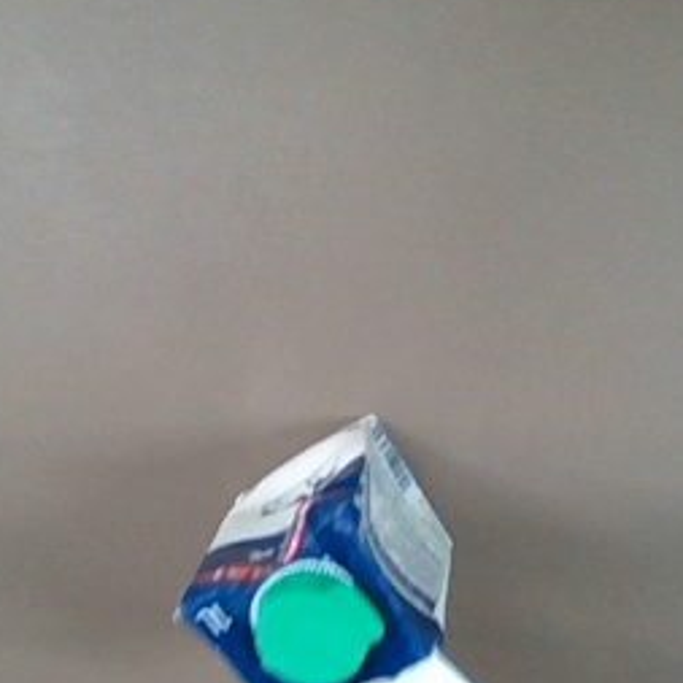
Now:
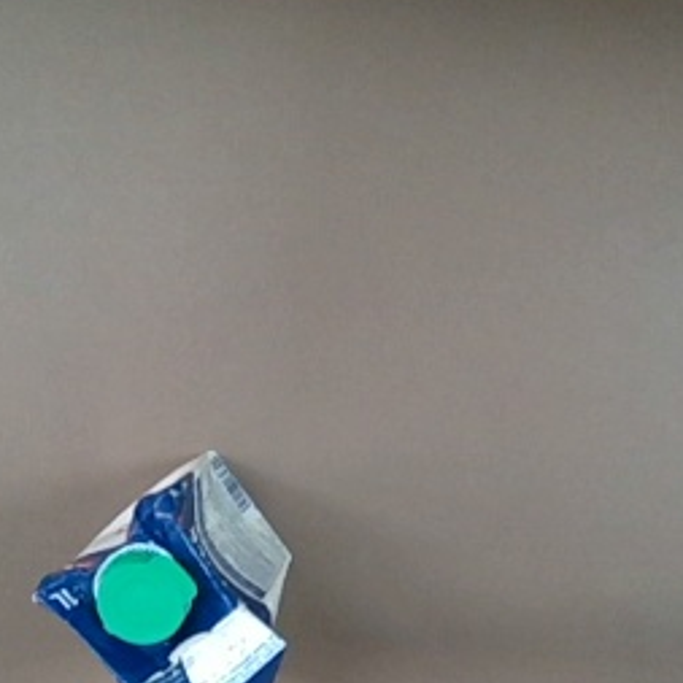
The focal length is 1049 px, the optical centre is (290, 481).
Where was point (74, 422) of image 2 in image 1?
[213, 368]
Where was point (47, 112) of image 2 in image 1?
out of view
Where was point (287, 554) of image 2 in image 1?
[448, 541]
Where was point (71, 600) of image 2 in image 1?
[221, 622]
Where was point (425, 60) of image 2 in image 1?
out of view
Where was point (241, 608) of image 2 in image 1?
[432, 653]
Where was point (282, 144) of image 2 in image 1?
[489, 50]
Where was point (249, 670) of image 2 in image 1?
out of view
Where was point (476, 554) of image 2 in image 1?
[670, 560]
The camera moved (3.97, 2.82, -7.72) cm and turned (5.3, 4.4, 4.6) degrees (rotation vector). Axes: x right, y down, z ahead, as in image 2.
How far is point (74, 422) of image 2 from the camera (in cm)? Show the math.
In image 1: (213, 368)
Lens distortion: small
With the camera's turn undone = (213, 368) rotated by (-5.3, -4.4, -4.6) degrees = (127, 475)
Disparity in x = 127 - 74 = 53 px
Pixels from centre = 127 - 290 = -163 px
Depth = (focal length × move right - pixels from centre × move ahead) / disparity = (1049 × 3.97 - (-163) × (-7.72)) / 53 = (4164.53 - 1258.36) / 53 = 2906.17 / 53 = 54.8 cm
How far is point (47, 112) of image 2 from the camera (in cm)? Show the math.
In image 1: out of view, so can't triangulate
Depth by eye ≈ 52.7 cm
